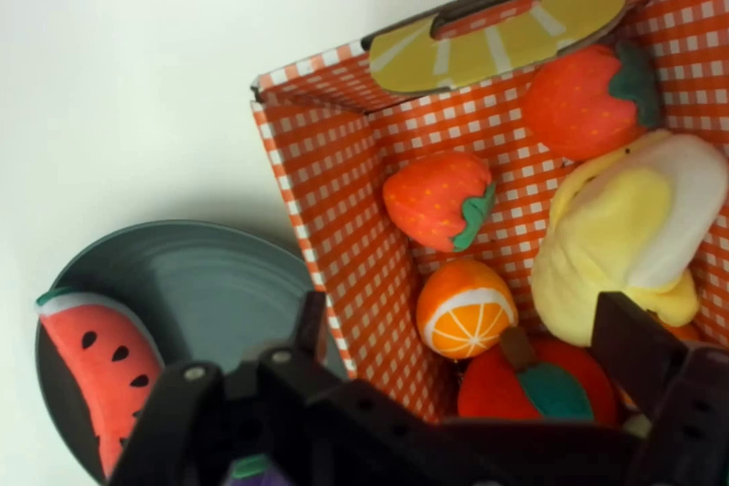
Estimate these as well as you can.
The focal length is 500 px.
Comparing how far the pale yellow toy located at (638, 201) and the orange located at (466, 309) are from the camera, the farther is the orange.
